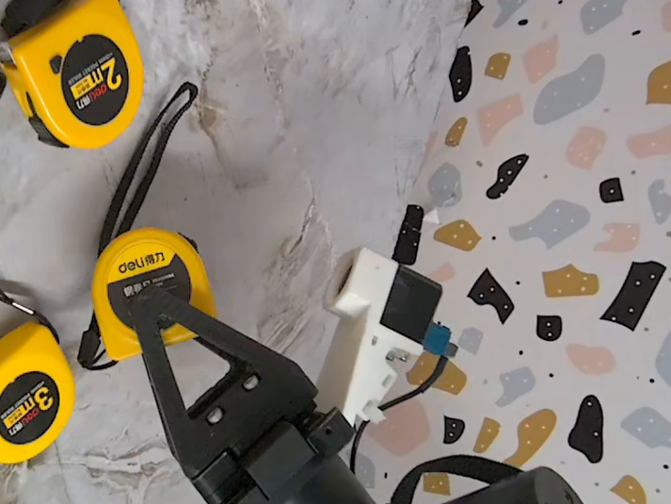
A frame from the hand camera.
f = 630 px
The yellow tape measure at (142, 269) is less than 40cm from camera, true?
Yes

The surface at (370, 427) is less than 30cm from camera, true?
No

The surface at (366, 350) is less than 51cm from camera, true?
Yes

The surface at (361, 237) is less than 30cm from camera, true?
No

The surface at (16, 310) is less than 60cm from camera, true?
Yes

